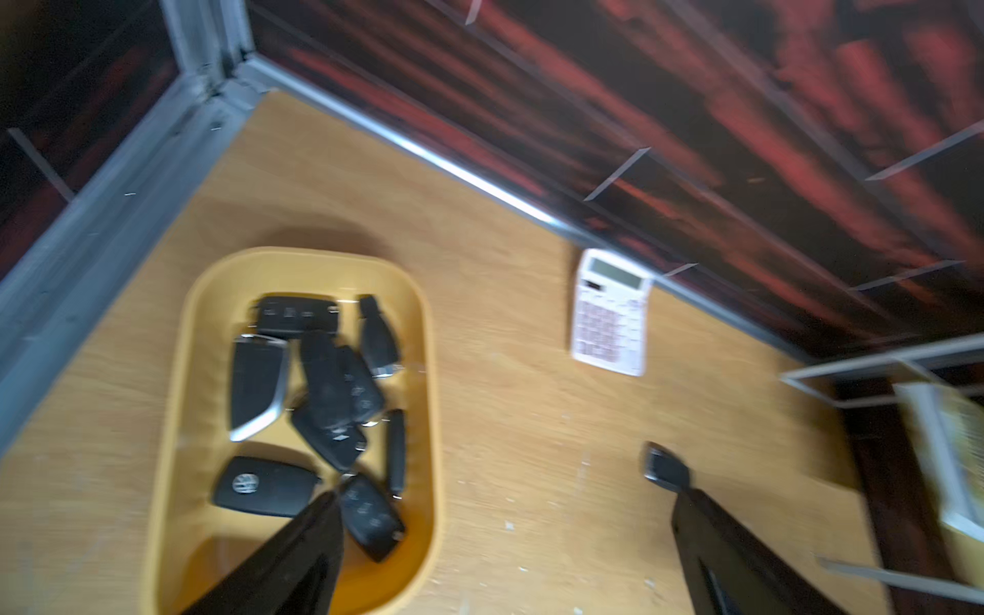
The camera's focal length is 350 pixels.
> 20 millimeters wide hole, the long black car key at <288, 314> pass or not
no
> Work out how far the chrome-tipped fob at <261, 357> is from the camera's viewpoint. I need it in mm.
286 millimeters
